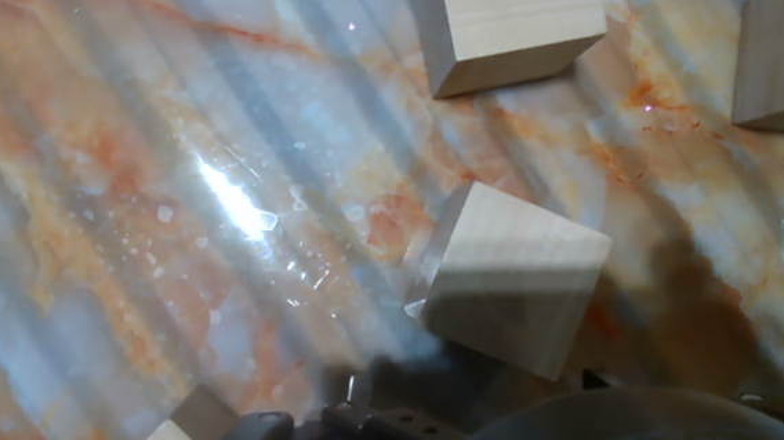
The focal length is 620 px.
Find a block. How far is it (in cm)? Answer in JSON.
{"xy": [505, 35], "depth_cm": 23.7}
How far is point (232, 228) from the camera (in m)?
0.286
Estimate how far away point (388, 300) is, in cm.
29.2
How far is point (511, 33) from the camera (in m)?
0.237
